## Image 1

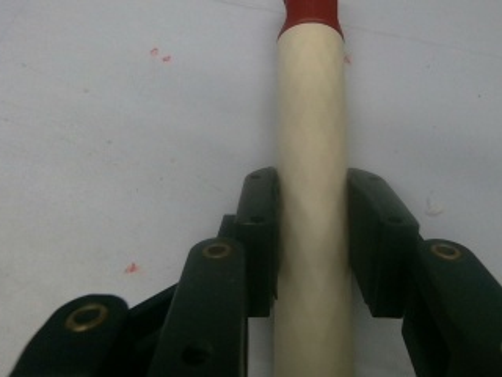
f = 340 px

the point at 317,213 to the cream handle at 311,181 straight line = 0.3 in.
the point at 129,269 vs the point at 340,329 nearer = The point at 340,329.
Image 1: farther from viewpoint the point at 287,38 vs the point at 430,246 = The point at 287,38.
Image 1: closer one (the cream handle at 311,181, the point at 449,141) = The cream handle at 311,181.
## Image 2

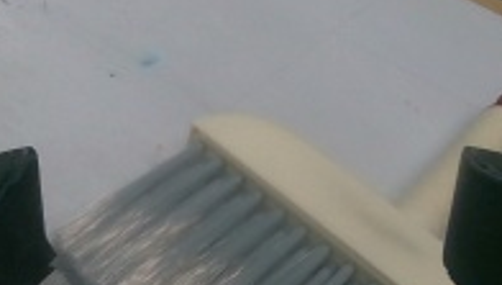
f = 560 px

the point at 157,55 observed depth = 10.7 in.
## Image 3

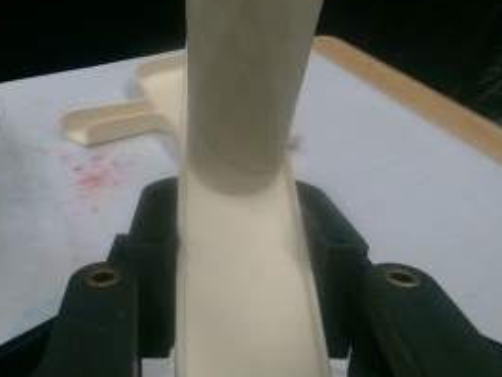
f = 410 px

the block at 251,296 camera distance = 3.1 in.
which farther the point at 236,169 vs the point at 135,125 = The point at 135,125.
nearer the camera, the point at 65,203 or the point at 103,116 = The point at 65,203.
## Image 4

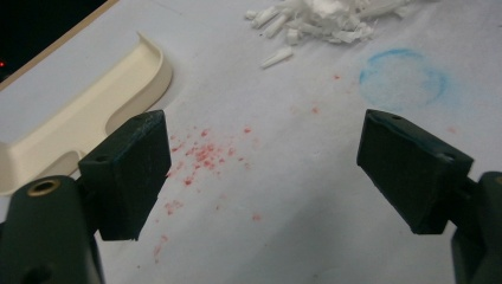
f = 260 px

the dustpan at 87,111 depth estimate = 9.6 in.
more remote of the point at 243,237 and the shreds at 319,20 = The shreds at 319,20.
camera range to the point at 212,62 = 8.7 in.
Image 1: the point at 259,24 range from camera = 5.6 in.
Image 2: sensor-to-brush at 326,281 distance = 7.6 in.
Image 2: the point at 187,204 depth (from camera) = 8.0 in.
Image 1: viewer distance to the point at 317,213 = 3.4 in.
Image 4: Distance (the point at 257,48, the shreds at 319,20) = 2.0 in.
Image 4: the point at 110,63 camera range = 11.1 in.
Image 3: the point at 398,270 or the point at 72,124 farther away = The point at 72,124.
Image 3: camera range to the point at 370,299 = 2.8 in.
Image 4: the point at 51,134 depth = 9.6 in.
